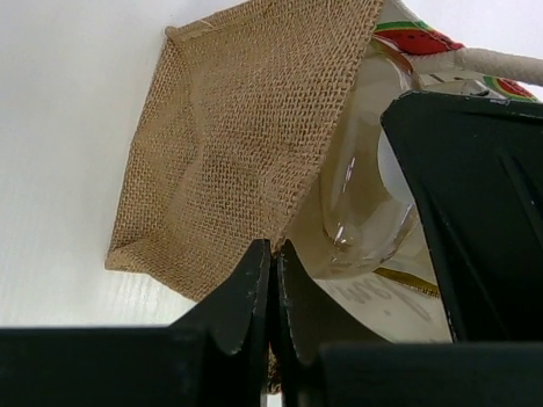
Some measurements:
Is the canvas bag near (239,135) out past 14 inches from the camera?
No
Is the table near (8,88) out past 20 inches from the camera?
No
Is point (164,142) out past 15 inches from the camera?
No
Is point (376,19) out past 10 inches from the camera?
No
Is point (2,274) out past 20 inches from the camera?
No
